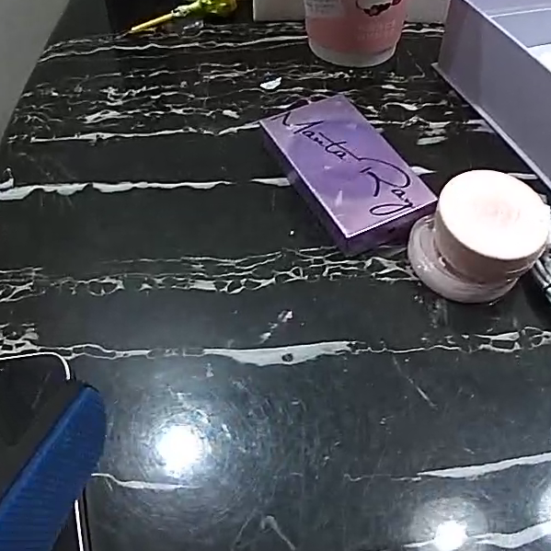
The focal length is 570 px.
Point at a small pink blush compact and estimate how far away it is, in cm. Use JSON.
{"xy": [488, 228], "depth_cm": 22.8}
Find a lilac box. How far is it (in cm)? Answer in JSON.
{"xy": [365, 195], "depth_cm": 25.8}
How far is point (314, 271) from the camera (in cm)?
25.0
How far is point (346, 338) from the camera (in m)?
0.229
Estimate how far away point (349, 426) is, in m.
0.204
